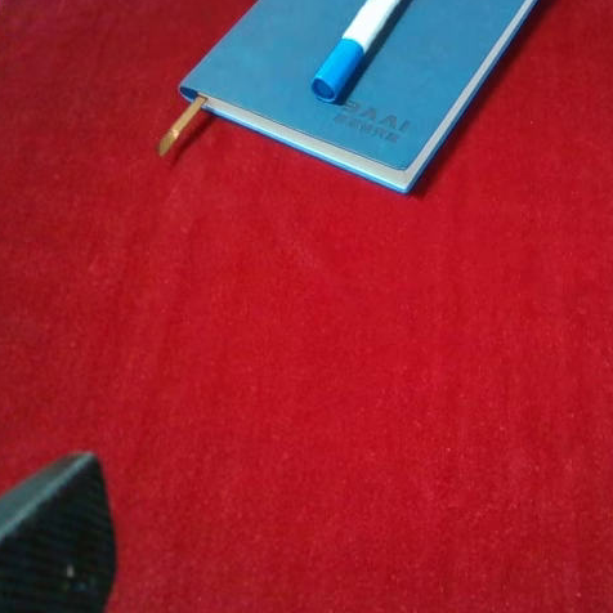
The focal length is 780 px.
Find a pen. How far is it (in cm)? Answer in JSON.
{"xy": [358, 48], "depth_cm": 46.6}
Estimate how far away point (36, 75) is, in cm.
52.7
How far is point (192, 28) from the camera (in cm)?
53.8
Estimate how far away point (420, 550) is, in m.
0.340
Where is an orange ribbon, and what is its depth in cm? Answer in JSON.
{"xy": [180, 128], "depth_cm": 47.3}
